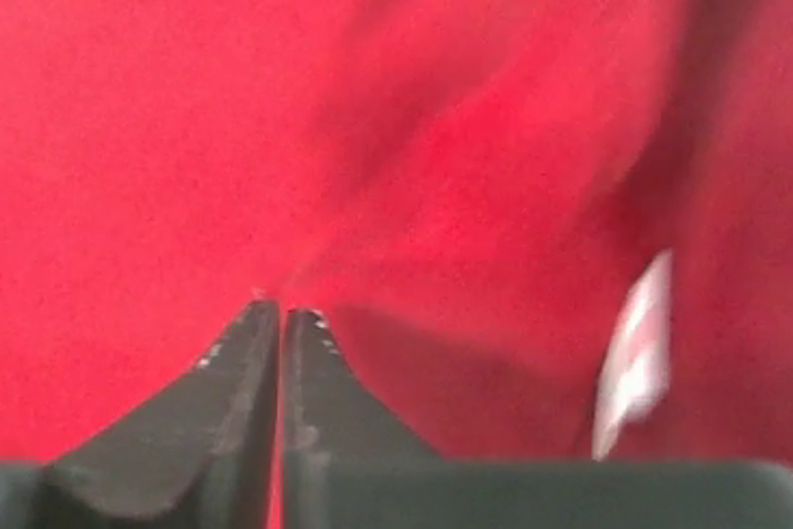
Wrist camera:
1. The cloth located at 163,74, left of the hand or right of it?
Left.
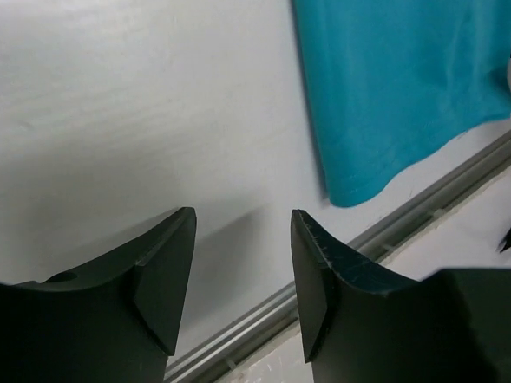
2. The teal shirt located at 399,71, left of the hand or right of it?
Right.
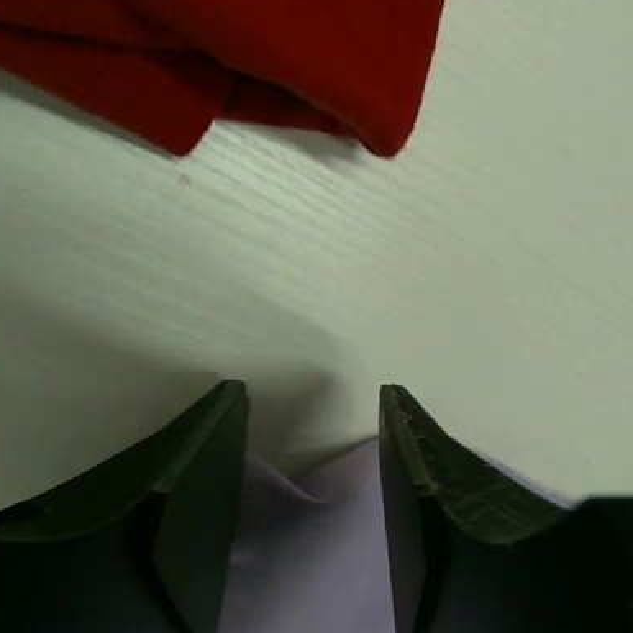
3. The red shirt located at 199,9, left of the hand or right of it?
Left.
